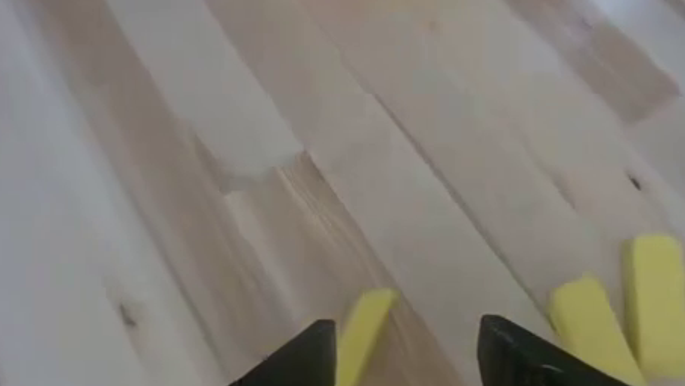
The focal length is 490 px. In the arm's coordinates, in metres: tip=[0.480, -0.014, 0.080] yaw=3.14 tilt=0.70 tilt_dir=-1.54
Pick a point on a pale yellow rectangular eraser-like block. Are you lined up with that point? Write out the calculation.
Pale yellow rectangular eraser-like block: at (372, 306)
Spot straight below the gripper: (401, 377)
Offset right in the image ≈ -0.011 m
Offset up in the image ≈ 0.027 m
Image right, in the arm's axes = (cos(yaw), sin(yaw)) = (cos(3.14), sin(3.14)) = (-1.000, 0.002)
Image up, in the arm's axes = (-sin(yaw), cos(yaw)) = (-0.002, -1.000)
Move = offset right × image right + offset up × image up = -0.011 × (-1.000, 0.002) + 0.027 × (-0.002, -1.000) = (0.011, -0.027) m
Goal = tip + move = (0.480, -0.014) + (0.011, -0.027) = (0.491, -0.041) m
Length of the move = √(0.011² + (-0.027)²) = 0.029 m
Lined up (within 0.02 m)? 0.029 ≥ 0.02, so no
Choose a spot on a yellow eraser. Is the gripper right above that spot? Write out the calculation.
Yellow eraser: at (655, 273)
Spot straight below the gripper: (401, 377)
Offset right in the image ≈ 0.108 m
Offset up in the image ≈ 0.041 m
Image right, in the arm's axes = (cos(yaw), sin(yaw)) = (cos(3.14), sin(3.14)) = (-1.000, 0.002)
Image up, in the arm's axes = (-sin(yaw), cos(yaw)) = (-0.002, -1.000)
Move = offset right × image right + offset up × image up = 0.108 × (-1.000, 0.002) + 0.041 × (-0.002, -1.000) = (-0.108, -0.041) m
Goal = tip + move = (0.480, -0.014) + (-0.108, -0.041) = (0.372, -0.055) m
Length of the move = √((-0.108)² + (-0.041)²) = 0.116 m
Lined up (within 0.02 m)? 0.116 ≥ 0.02, so no
